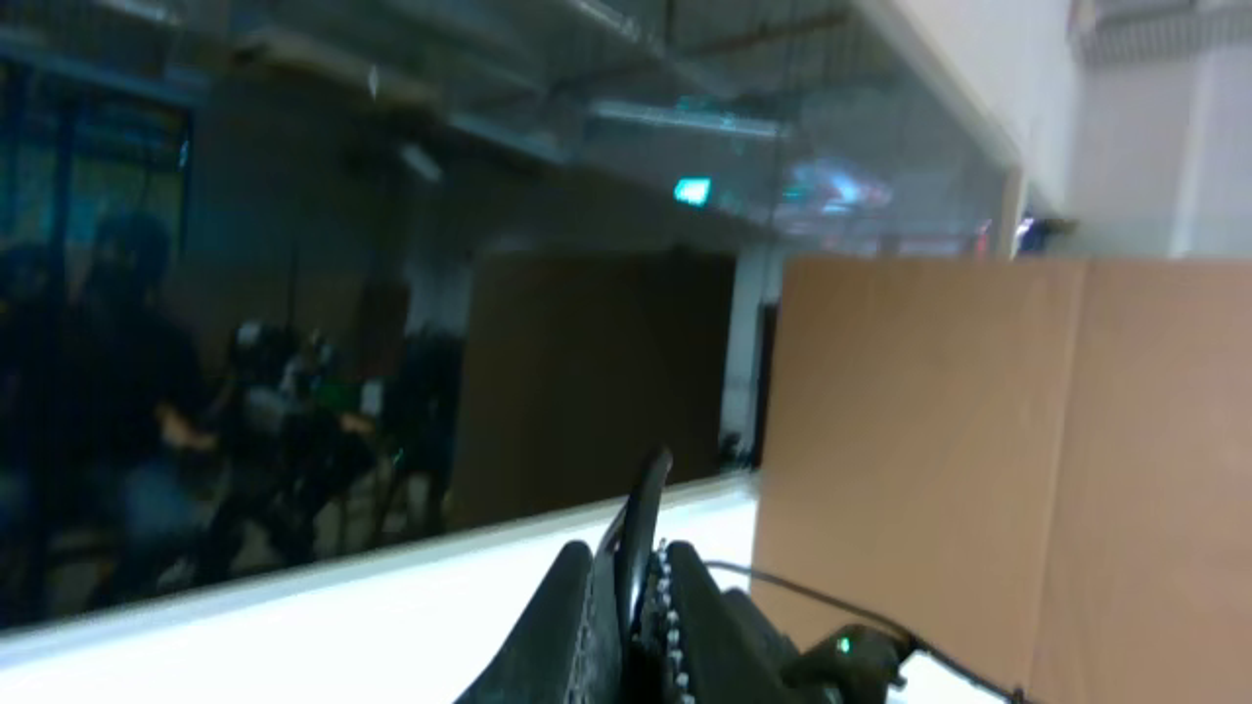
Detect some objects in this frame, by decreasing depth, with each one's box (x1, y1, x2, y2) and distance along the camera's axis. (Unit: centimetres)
- brown cardboard panel: [753, 258, 1084, 684]; 91.1 cm
- brown cardboard panel: [452, 254, 736, 528]; 81.6 cm
- brown cardboard panel: [1031, 262, 1252, 704]; 74.3 cm
- dark glass window: [0, 63, 192, 246]; 43.7 cm

